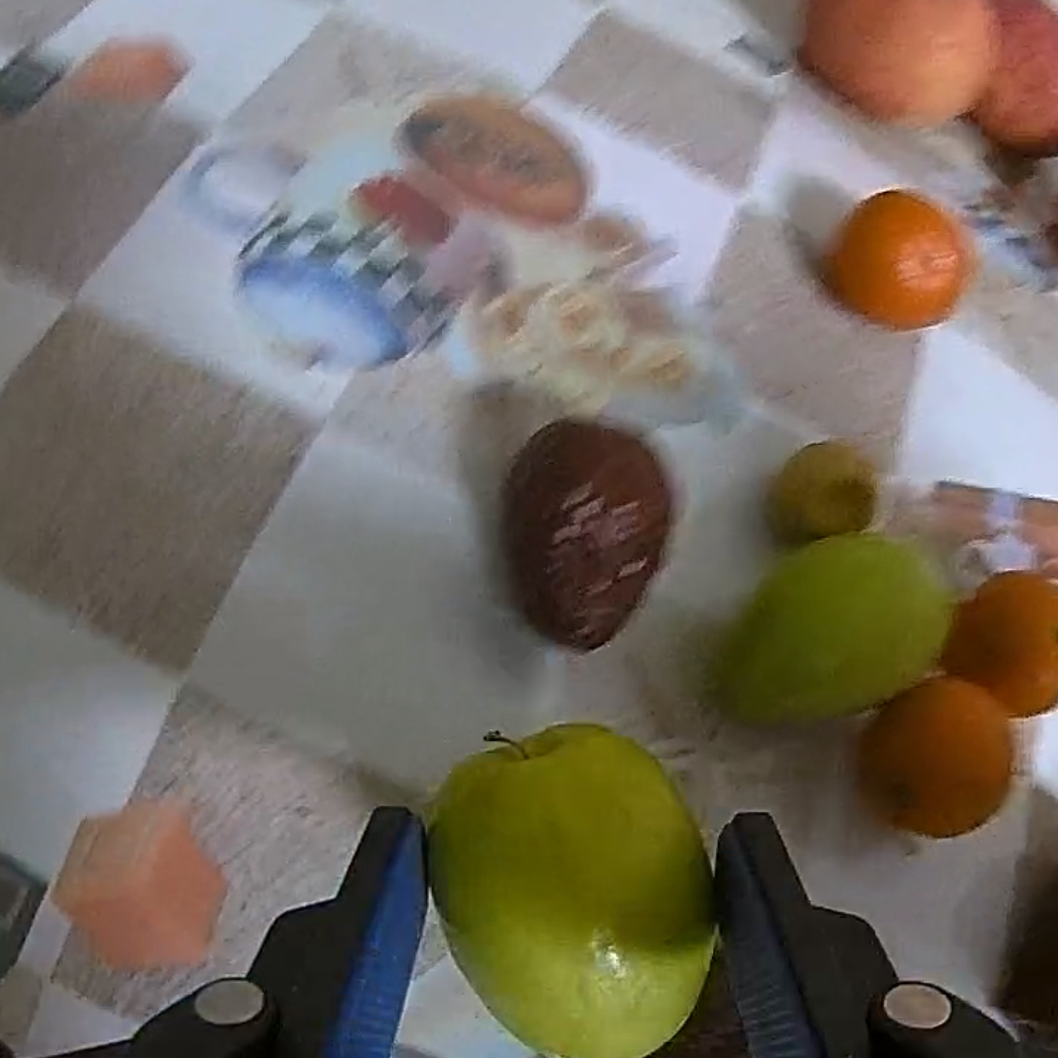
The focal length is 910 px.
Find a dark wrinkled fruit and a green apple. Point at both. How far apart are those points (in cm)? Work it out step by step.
Dark wrinkled fruit: pixel (590, 510), depth ≈ 16.9 cm
Green apple: pixel (565, 843), depth ≈ 10.7 cm
Gap in the image plane ≈ 4.6 cm
Depth gap = 16.9 - 10.7 = 6.2 cm
Straight-line distance = √(gap in the image plane² + depth gap²) = √(4.6² + 6.2²) = 7.7 cm
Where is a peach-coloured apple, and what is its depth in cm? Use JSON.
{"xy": [893, 31], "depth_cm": 25.3}
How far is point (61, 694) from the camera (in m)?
0.149
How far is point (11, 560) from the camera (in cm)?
15.3
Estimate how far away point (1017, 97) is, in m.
0.297
